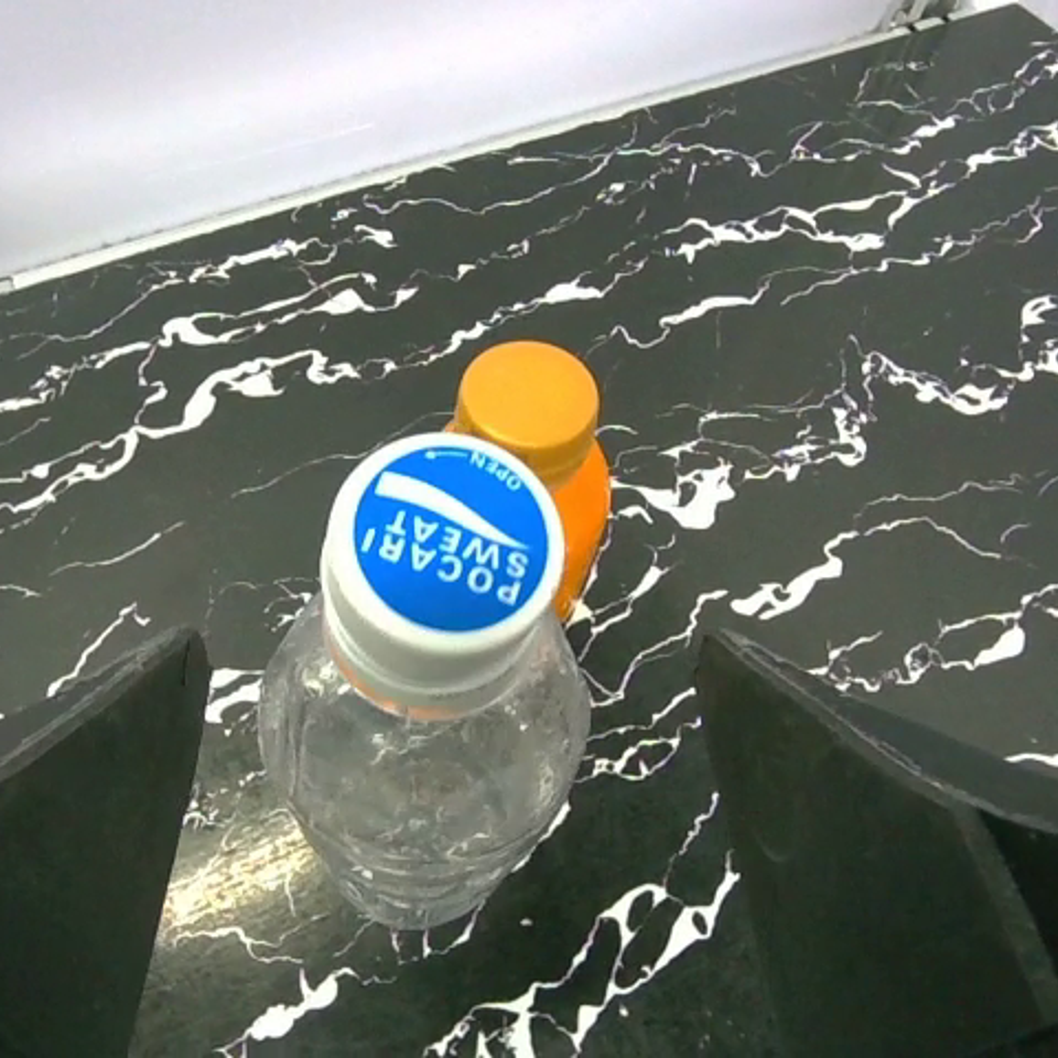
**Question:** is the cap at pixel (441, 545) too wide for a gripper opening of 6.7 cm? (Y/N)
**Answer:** N

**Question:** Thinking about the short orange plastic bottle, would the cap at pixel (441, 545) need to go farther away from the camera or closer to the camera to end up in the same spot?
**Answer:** farther

